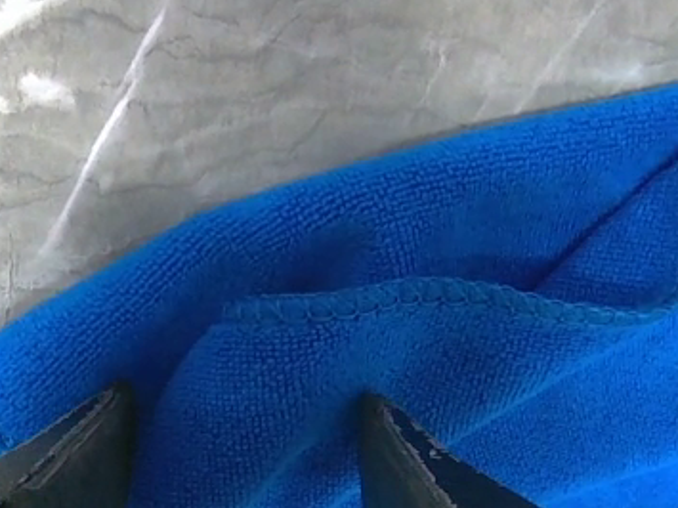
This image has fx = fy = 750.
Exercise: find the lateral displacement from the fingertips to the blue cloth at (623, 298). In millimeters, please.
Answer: 73 mm right
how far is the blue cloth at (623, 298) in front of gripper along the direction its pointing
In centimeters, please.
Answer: 1.4 cm
